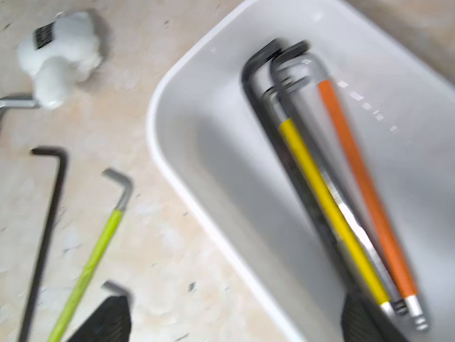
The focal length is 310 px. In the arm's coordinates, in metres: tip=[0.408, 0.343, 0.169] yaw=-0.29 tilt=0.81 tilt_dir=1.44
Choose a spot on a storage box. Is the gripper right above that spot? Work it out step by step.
Storage box: at (181, 69)
Where the gripper would land: (246, 287)
Error right in the image ≈ -0.043 m
Error up in the image ≈ 0.130 m
Image right, in the arm's axes = (cos(yaw), sin(yaw)) = (cos(-0.29), sin(-0.29)) = (0.958, -0.286)
Image up, in the arm's axes = (-sin(yaw), cos(yaw)) = (0.286, 0.958)
Move = error right · image right + error up · image up = -0.043 · (0.958, -0.286) + 0.130 · (0.286, 0.958) = (-0.004, 0.137) m
New position = tip + move = (0.408, 0.343) + (-0.004, 0.137) = (0.404, 0.480) m
Distance to move = √((-0.004)² + 0.137²) = 0.137 m
Lined up (within 0.02 m)? 0.137 ≥ 0.02, so no
